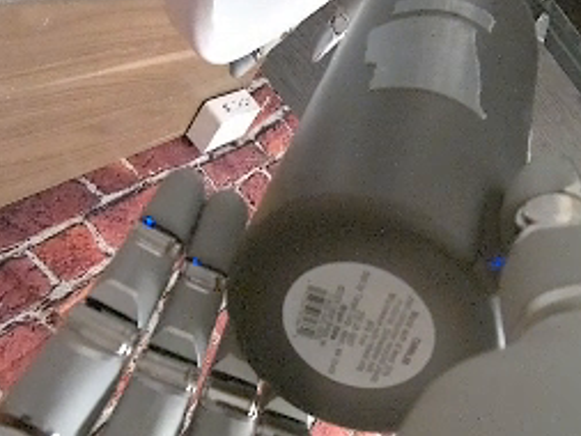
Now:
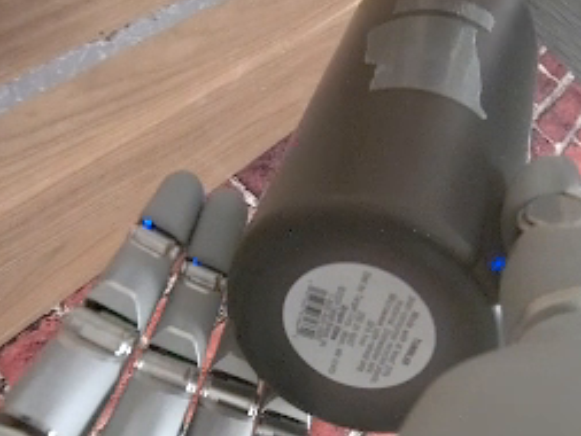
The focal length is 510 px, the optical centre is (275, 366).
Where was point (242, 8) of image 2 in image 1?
out of view
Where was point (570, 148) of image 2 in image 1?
hidden
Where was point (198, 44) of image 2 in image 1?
out of view
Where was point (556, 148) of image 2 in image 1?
hidden
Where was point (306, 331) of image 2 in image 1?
moved
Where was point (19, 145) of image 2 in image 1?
out of view
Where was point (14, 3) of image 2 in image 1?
out of view
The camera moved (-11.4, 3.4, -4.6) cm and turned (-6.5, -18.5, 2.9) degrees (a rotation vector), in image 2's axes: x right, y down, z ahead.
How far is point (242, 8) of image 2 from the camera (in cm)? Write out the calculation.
Match in image 1: out of view, so can't triangulate
Depth by eye ≈ 45.0 cm
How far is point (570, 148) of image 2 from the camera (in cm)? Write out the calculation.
Match in image 1: hidden, so can't triangulate
Depth by eye ≈ 96.3 cm
